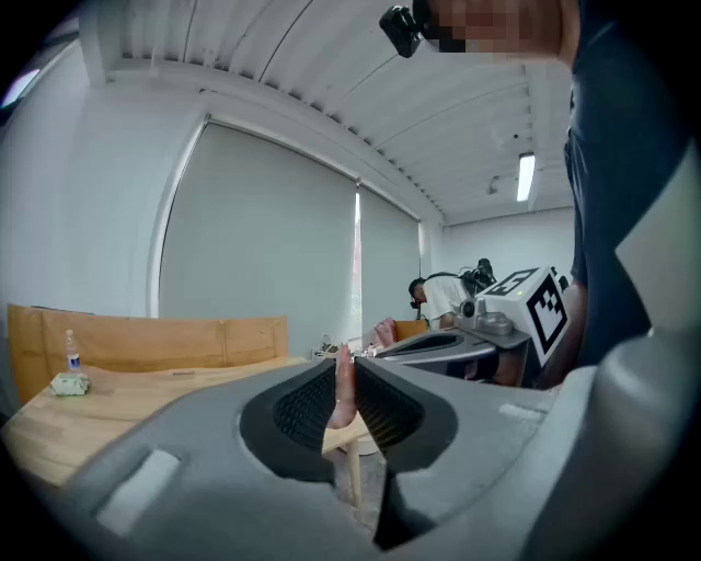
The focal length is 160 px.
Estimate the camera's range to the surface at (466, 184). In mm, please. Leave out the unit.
2313

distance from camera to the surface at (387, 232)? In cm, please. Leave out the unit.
241.9

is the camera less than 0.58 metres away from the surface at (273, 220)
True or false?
false

